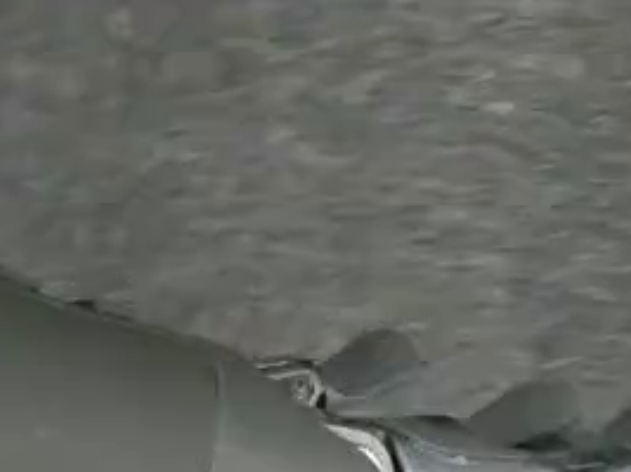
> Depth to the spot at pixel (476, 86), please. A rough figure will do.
76 cm
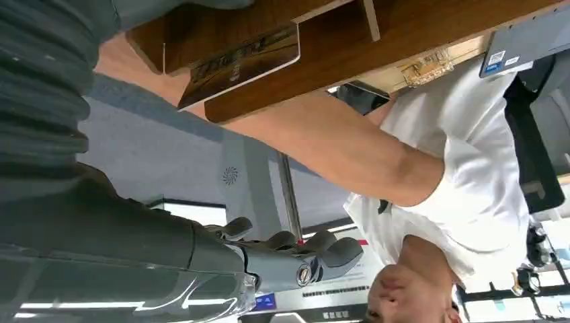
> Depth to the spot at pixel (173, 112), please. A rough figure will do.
175 cm
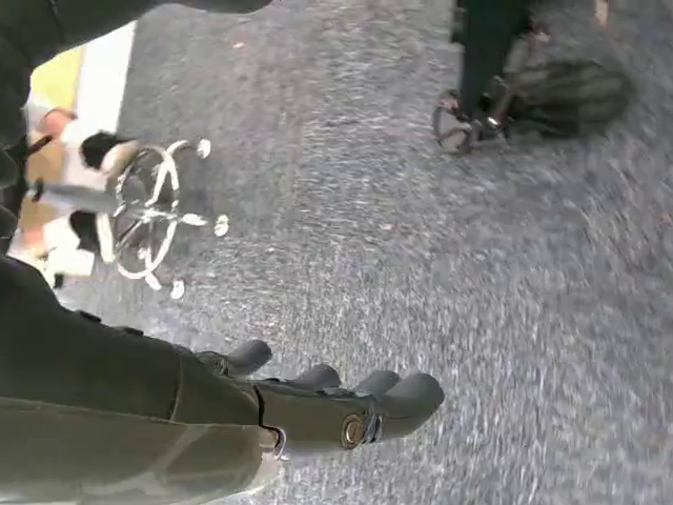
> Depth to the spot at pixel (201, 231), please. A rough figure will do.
110 cm
